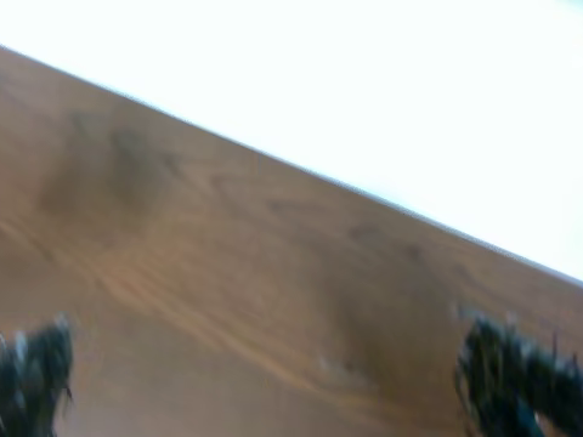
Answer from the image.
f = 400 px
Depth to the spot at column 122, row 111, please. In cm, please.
about 70.9 cm
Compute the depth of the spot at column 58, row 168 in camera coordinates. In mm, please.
about 601 mm
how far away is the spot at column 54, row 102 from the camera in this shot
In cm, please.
about 69.0 cm
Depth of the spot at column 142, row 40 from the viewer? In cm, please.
about 63.4 cm
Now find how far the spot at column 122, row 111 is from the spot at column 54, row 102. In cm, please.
about 12.5 cm
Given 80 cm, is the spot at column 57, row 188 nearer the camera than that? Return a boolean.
true
